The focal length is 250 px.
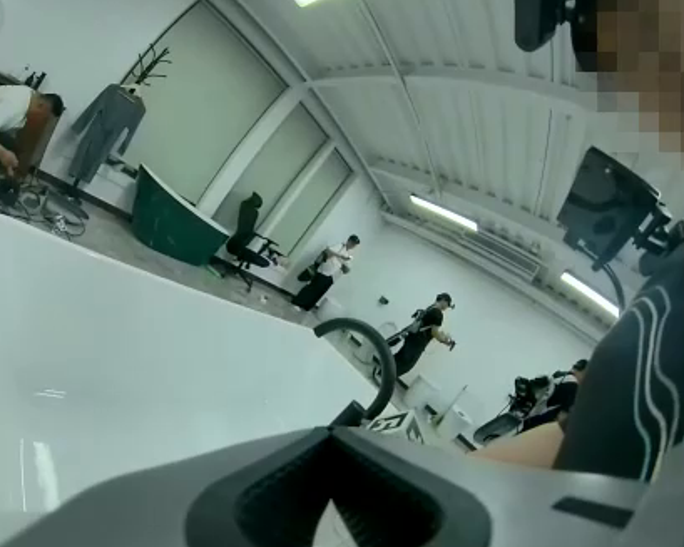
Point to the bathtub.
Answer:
(51, 363)

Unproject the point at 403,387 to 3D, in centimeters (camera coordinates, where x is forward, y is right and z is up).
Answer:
(382.1, 103.5, -185.3)

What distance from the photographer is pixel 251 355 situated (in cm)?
98.5

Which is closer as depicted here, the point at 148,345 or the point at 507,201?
the point at 148,345

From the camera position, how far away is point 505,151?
2.11 metres

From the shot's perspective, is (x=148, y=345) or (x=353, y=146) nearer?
(x=148, y=345)

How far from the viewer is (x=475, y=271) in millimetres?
4055

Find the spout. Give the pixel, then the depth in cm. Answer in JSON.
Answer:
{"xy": [388, 363], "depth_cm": 37.5}

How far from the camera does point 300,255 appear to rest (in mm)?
4215

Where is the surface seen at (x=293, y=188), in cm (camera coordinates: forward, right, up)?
(363.0, -70.2, 126.6)

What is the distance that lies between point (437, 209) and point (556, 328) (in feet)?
8.52

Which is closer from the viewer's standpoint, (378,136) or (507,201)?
(507,201)

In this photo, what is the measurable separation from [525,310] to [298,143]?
13.933 ft

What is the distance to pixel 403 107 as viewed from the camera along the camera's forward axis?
8.360 feet

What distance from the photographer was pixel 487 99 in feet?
5.81

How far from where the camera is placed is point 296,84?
113.48 inches

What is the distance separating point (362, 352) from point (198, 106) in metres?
4.02

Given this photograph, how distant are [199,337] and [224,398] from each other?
320mm

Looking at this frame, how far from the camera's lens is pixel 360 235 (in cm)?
493.0
